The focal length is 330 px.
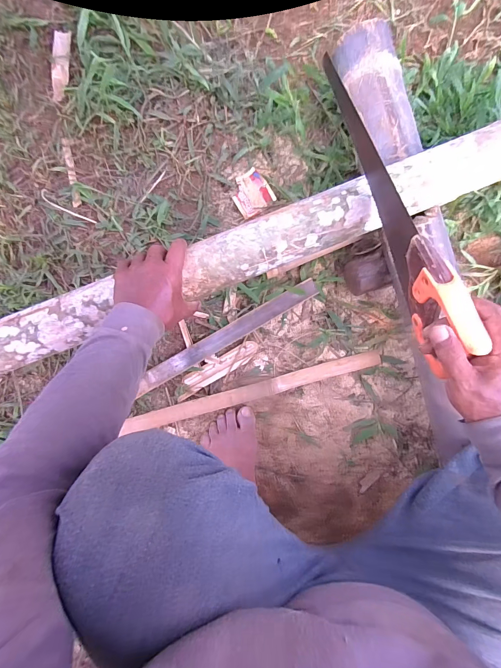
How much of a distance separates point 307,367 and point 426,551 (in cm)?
32.3

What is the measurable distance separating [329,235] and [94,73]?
2.147 ft

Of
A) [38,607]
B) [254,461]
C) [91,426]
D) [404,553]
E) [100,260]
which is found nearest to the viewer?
[38,607]

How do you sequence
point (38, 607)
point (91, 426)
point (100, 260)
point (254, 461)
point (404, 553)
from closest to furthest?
point (38, 607) → point (91, 426) → point (404, 553) → point (254, 461) → point (100, 260)

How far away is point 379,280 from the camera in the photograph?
603mm

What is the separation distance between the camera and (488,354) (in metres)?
0.320

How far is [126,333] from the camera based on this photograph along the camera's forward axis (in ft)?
1.256

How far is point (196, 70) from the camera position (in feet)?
2.227

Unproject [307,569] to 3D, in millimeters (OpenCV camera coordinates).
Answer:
(62, 256, 355)

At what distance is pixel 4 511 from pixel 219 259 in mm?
351

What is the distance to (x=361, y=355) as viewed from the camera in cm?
62.6

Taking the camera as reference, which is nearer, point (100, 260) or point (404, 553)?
point (404, 553)

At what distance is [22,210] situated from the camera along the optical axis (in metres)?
0.689

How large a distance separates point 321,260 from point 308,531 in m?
0.511

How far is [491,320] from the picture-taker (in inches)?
12.64

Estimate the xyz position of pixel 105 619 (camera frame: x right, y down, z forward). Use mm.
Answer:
(-88, 174, 199)

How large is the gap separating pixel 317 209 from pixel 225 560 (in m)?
0.420

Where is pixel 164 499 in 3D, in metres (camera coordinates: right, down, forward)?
(-0.058, 0.111, 0.218)

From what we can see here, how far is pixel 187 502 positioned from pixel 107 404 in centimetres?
16.1

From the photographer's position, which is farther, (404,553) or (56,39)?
(56,39)

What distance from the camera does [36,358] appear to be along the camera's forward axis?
49.7cm

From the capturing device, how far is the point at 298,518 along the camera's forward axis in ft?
1.942

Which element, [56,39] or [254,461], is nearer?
[254,461]
